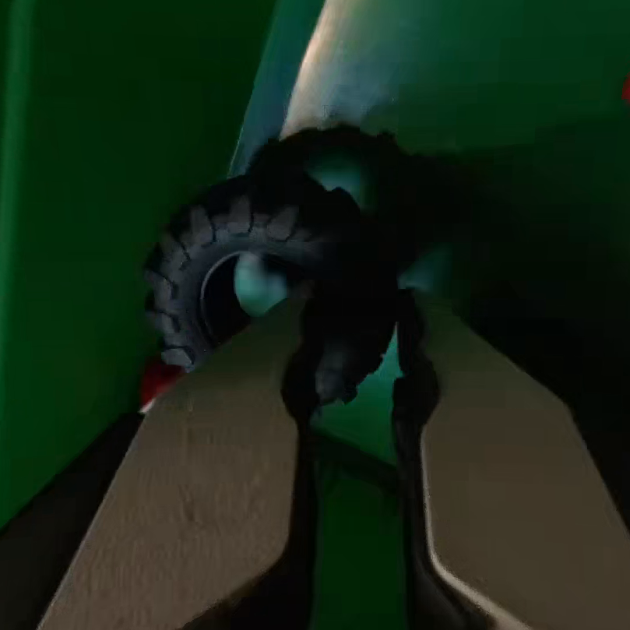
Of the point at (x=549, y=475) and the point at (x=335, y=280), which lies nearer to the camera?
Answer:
the point at (x=549, y=475)
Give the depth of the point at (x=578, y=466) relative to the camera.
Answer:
8.1 cm
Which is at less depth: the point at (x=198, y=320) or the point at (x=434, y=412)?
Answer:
the point at (x=434, y=412)
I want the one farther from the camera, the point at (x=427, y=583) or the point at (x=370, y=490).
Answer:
the point at (x=370, y=490)
